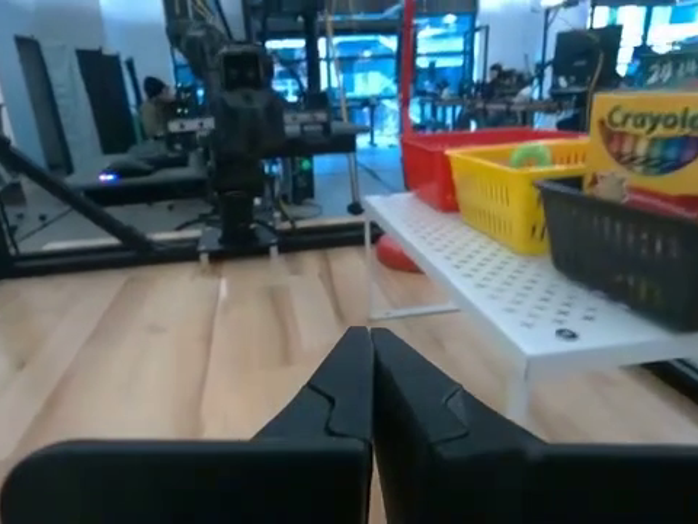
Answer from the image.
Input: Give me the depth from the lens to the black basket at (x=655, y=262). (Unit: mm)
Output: 205 mm
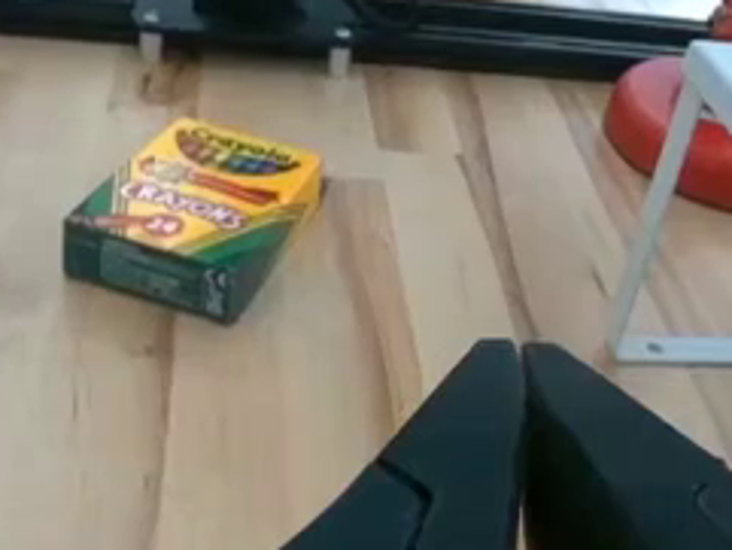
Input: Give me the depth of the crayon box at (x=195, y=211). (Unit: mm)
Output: 404 mm
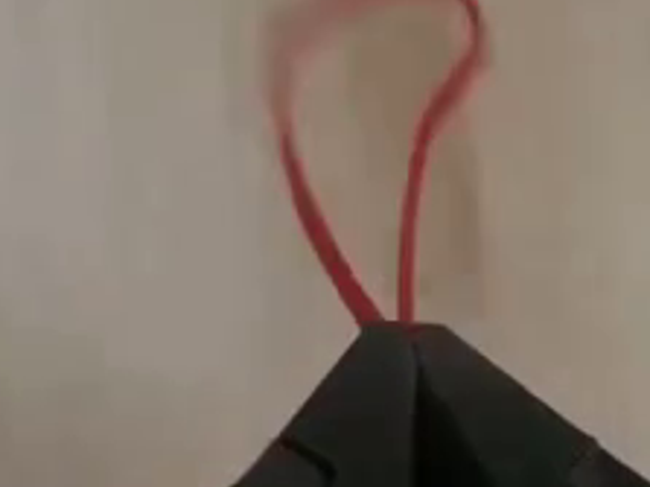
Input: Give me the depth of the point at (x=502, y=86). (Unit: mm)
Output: 189 mm
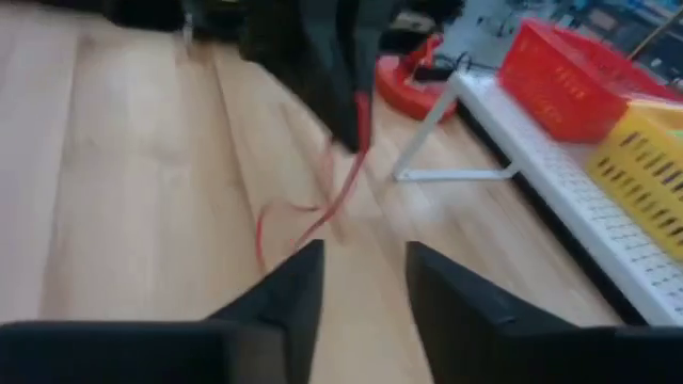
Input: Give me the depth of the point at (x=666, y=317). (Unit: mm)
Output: 191 mm
